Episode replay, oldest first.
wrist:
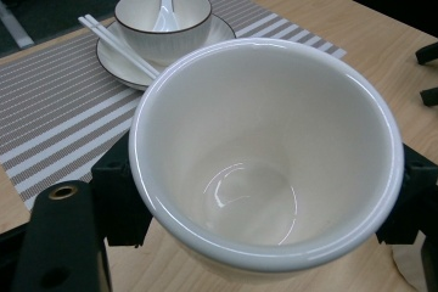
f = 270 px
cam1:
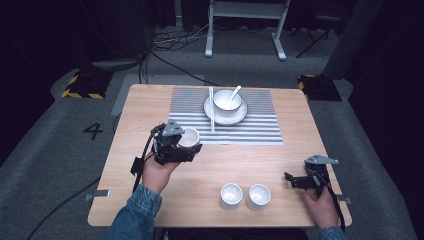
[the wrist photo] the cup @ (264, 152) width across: 3.1 in
